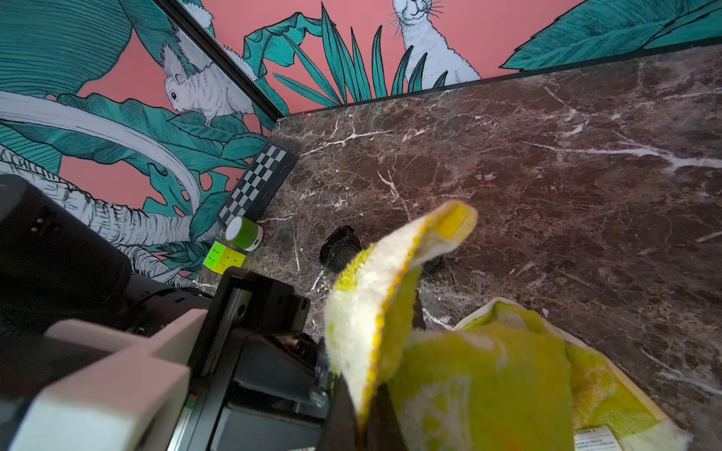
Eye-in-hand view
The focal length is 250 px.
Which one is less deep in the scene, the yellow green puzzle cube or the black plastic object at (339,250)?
the black plastic object
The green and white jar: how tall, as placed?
58 mm
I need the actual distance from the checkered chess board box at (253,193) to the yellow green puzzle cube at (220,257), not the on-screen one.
158 mm
